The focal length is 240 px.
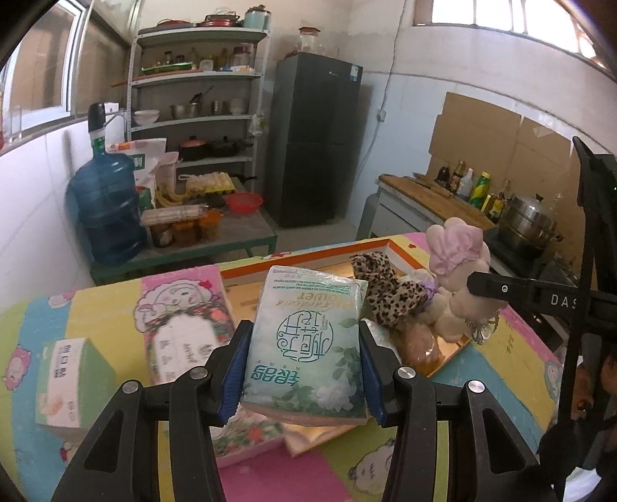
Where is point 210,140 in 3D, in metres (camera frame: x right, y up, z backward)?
(-0.832, 0.953, -1.800)

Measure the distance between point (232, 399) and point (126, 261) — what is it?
949 mm

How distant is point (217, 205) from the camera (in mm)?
1133

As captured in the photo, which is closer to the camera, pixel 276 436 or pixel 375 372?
pixel 375 372

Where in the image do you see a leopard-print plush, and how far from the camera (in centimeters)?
(384, 289), 25.8 centimeters

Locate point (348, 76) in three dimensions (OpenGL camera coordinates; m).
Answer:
(0.311, 1.350, -1.495)

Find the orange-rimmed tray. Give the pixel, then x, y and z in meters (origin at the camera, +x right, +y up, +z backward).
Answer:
(310, 260), at (0.003, -0.014, -0.356)

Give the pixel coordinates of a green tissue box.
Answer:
(70, 383)

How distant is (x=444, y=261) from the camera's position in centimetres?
19.9

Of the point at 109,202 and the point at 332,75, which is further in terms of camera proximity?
the point at 332,75

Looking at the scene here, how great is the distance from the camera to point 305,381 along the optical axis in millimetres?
86

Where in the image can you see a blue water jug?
(105, 207)

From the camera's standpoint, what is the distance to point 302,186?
6.441 feet

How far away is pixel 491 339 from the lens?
0.283 m

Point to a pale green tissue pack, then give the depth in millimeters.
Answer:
(305, 340), 98 millimeters

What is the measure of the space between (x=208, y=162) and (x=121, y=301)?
1.696 meters

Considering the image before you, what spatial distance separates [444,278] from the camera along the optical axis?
0.202m

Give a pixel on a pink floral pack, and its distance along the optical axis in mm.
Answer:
[180,332], 179 mm

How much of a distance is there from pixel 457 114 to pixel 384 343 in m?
1.593

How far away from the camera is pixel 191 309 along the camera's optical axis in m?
0.205

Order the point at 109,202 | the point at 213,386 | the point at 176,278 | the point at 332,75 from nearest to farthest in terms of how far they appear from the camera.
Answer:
1. the point at 213,386
2. the point at 176,278
3. the point at 109,202
4. the point at 332,75

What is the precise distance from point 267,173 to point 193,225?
142.5 cm

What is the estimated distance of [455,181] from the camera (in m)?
1.253
